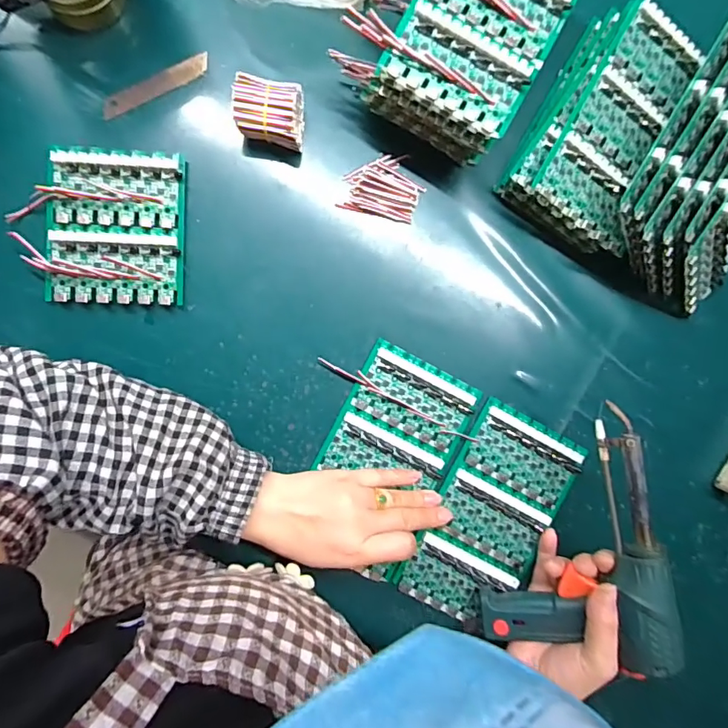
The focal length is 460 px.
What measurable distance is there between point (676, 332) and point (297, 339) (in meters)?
0.35

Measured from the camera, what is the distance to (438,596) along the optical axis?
40.4 cm

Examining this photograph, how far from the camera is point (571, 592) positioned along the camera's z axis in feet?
1.17

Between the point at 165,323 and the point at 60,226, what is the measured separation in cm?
10.9

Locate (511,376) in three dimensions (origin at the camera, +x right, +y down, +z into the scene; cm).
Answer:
(13.5, 1.1, 42.1)

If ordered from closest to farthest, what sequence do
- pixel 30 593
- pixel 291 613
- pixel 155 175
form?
pixel 30 593 → pixel 291 613 → pixel 155 175

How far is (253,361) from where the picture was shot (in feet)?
1.29

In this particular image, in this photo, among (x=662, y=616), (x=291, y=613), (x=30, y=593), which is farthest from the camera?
(x=662, y=616)

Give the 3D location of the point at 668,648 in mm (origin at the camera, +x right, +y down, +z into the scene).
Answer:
(216, 201, 324)

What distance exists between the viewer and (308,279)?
39.5 cm

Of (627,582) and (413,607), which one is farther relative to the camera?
(413,607)

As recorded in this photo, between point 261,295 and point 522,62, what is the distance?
26.8 centimetres

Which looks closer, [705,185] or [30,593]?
[30,593]

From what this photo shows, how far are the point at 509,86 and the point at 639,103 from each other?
5.14 inches

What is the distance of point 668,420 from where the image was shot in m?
0.43

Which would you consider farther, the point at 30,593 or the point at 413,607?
the point at 413,607

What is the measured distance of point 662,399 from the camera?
1.394 ft

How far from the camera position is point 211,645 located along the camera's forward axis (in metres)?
0.24

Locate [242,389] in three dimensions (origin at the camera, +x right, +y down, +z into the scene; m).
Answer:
(-0.104, 0.022, 0.392)

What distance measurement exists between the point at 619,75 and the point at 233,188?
0.33 m

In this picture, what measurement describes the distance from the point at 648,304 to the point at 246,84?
0.40m

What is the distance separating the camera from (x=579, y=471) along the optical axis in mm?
413

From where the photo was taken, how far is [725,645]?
1.413ft
